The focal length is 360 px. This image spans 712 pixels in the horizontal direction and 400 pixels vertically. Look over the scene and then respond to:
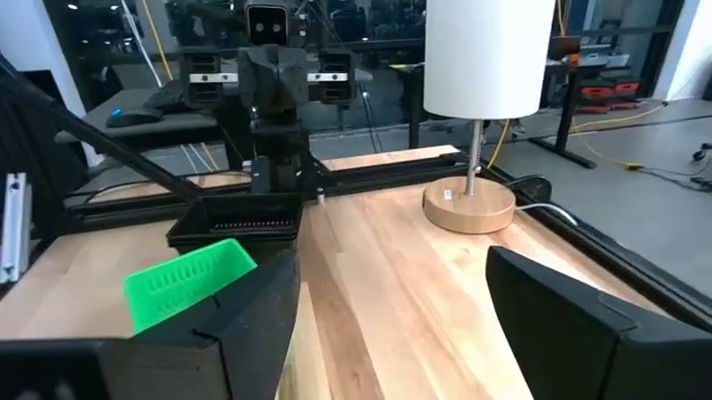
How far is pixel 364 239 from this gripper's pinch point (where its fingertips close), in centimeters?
41.7

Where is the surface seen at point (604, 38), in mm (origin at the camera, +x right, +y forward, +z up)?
(2542, 3777, 1709)

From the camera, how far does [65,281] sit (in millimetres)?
454

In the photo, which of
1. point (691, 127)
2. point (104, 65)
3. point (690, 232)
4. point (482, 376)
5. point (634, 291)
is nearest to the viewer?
point (482, 376)

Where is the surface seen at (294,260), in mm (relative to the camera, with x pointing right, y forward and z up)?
(-19, 97, -16)

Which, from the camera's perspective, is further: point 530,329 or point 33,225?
point 33,225

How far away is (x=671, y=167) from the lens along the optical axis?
2736 millimetres

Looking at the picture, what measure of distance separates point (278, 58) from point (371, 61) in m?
3.160

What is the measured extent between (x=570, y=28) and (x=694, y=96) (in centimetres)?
186.3

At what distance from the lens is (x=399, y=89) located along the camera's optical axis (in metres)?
3.487

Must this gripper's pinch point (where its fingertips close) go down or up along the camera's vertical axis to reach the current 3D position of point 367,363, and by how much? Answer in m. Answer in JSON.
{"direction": "down", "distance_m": 0.137}

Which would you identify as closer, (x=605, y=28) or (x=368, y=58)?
(x=368, y=58)

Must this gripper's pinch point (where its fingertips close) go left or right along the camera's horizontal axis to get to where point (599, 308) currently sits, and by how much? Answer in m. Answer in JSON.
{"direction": "right", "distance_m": 0.034}

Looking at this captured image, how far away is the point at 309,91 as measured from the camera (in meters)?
0.431

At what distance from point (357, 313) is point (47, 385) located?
0.378 metres

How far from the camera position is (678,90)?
402.8 cm

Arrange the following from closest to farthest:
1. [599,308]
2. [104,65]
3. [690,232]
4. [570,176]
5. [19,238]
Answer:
[599,308] → [19,238] → [690,232] → [570,176] → [104,65]

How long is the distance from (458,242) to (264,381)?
461mm

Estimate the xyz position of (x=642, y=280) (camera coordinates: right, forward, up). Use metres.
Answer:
(0.319, 0.410, -0.093)

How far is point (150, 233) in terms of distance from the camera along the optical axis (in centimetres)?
55.3

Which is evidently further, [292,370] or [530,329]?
[292,370]

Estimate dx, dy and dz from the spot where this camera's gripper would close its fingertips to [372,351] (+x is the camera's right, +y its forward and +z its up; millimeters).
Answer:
(-3, 243, -131)

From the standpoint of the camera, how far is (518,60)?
16.70 inches

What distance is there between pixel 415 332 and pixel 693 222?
2512 millimetres

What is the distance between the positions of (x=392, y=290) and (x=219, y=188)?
0.396 meters

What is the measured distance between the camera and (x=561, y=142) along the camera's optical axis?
3050 millimetres

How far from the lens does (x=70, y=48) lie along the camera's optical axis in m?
2.827
